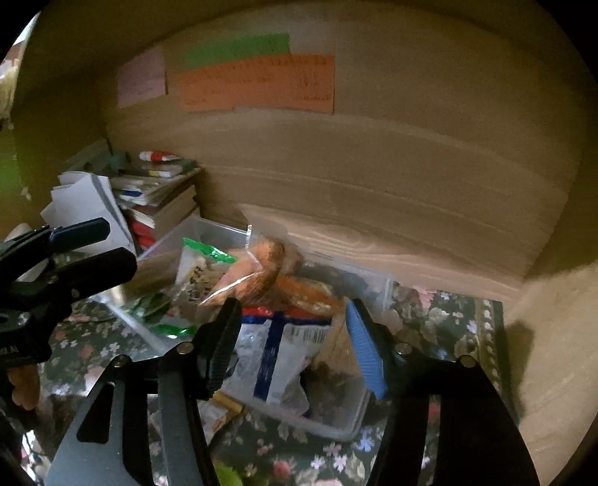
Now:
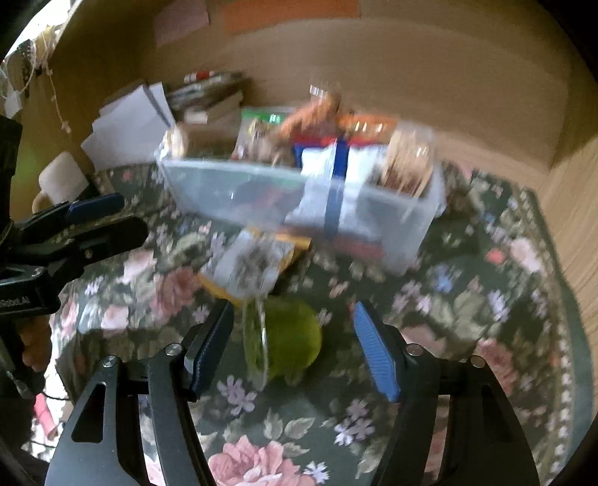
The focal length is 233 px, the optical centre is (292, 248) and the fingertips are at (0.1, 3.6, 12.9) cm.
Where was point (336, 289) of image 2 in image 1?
[263, 449]
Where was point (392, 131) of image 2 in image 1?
[335, 311]
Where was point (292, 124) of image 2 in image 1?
[226, 291]
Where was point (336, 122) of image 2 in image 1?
[275, 287]
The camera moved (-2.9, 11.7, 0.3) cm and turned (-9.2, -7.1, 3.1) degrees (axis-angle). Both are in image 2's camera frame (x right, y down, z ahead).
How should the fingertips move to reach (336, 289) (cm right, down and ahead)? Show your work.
In image 1: (263, 449)
Lens distortion: too large to triangulate
Estimated depth ≈ 16.7 cm
Right of the camera = (x − centre x) × depth / focal length = (336 − 292) × 16.7 / 233 = 3.2 cm
Down from the camera = (y − centre y) × depth / focal length = (289 − 248) × 16.7 / 233 = 2.9 cm
From the fingertips = (right, down, depth) − fingertips = (3.2, 2.9, 16.7) − (0.1, 3.6, 12.9) = (3.1, -0.7, 3.8) cm
Between the fingers? no
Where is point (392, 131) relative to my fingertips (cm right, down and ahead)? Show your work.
In image 1: (335, 311)
Lens distortion: too large to triangulate
Estimated depth ≈ 17.1 cm
Right of the camera ≈ 8.8 cm
Down from the camera ≈ -10.2 cm
From the fingertips = (right, down, depth) − fingertips = (8.8, -10.2, 17.1) − (0.1, 3.6, 12.9) = (8.7, -13.8, 4.2) cm
Between the fingers? no
